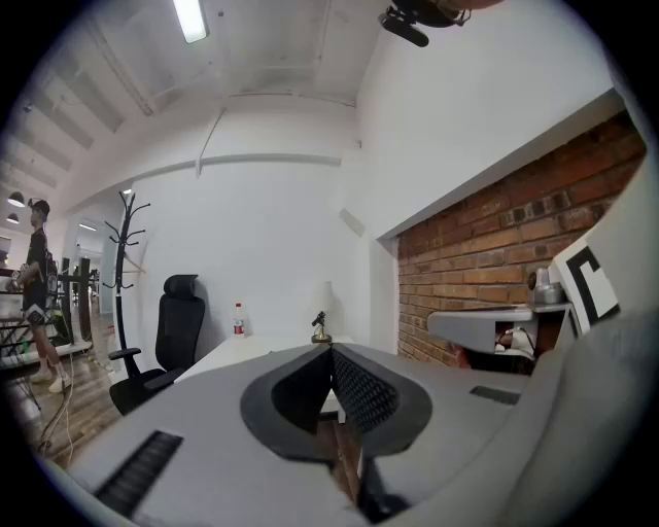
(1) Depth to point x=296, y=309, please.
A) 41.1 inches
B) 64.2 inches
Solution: A
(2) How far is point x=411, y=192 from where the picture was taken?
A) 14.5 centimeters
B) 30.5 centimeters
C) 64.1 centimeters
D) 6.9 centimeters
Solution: C
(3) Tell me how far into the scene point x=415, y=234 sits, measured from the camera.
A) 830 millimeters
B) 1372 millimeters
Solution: A
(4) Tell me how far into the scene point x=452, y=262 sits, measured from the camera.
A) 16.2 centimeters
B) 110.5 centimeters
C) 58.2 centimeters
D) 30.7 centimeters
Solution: C
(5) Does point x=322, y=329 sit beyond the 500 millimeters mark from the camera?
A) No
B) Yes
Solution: B
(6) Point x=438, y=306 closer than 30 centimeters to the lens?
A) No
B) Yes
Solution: A
